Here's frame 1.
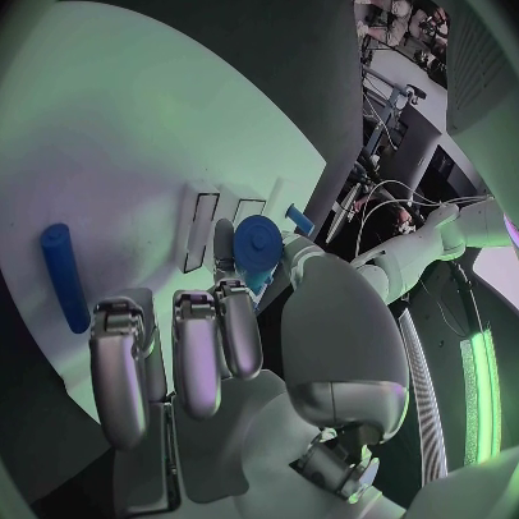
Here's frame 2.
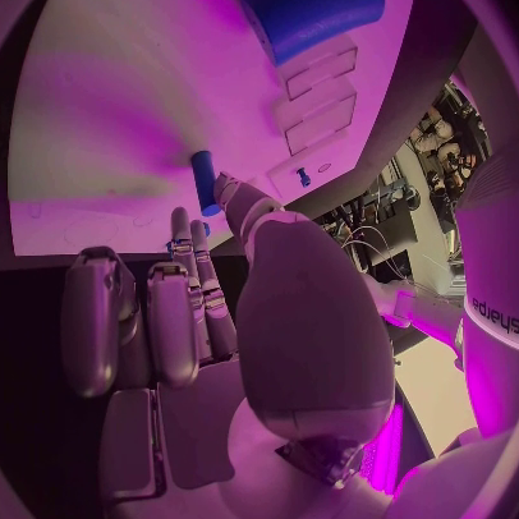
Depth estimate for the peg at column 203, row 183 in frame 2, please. roughly 4.3 in
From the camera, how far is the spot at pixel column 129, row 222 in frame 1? roughly 3.1 in
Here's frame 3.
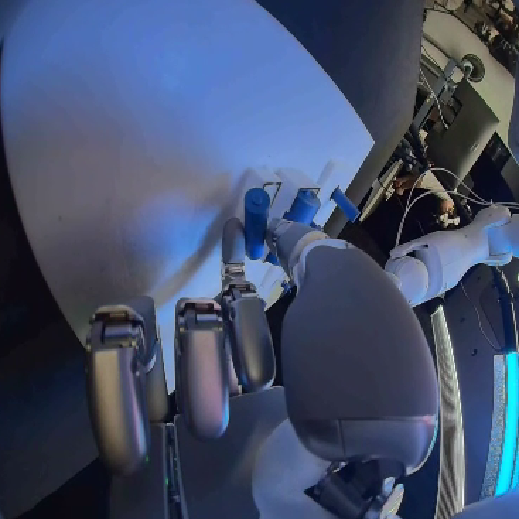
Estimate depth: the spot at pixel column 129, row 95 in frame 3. roughly 1.7 in
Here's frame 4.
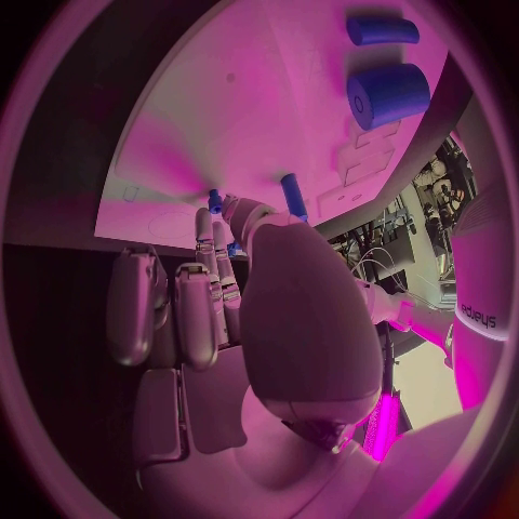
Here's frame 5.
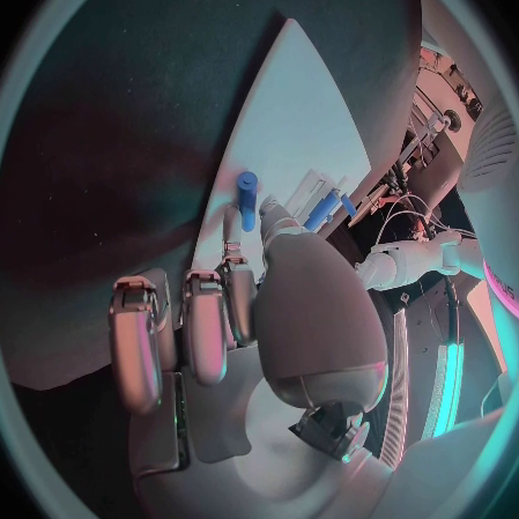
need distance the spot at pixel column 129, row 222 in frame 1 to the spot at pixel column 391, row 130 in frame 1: roughly 66.1 in
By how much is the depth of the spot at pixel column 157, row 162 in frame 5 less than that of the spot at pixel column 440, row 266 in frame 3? 8.6 in
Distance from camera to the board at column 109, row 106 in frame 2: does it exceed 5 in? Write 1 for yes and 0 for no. 0
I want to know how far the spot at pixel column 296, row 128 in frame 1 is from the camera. roughly 6.3 in
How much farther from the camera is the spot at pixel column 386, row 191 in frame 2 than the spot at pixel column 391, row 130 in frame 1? 9.8 in
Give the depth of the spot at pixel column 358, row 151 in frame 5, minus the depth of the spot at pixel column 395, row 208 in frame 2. -42.6 in
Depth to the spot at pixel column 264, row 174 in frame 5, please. roughly 4.5 in
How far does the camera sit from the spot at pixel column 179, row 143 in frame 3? roughly 2.7 in
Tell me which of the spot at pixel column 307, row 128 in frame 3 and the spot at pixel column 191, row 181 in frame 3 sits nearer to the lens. the spot at pixel column 191, row 181 in frame 3
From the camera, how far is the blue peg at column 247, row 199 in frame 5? roughly 4.3 in
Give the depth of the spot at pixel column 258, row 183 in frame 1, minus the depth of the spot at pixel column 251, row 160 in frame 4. 1.8 in
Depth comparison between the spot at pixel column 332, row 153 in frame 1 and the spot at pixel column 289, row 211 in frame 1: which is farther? the spot at pixel column 332, row 153 in frame 1
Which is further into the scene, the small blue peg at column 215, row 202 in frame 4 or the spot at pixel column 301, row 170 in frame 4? the spot at pixel column 301, row 170 in frame 4
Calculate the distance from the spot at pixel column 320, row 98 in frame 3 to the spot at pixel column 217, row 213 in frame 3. roughly 3.6 in
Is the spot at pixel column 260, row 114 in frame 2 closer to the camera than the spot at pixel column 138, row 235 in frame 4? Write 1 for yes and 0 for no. 1
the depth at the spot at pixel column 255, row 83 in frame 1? roughly 3.8 in
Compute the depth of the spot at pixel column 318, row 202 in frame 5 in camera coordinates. roughly 7.4 in
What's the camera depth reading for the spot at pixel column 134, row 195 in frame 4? roughly 4.0 in
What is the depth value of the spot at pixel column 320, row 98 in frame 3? roughly 4.3 in
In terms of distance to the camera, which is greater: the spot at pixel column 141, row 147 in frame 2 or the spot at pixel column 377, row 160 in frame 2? the spot at pixel column 377, row 160 in frame 2
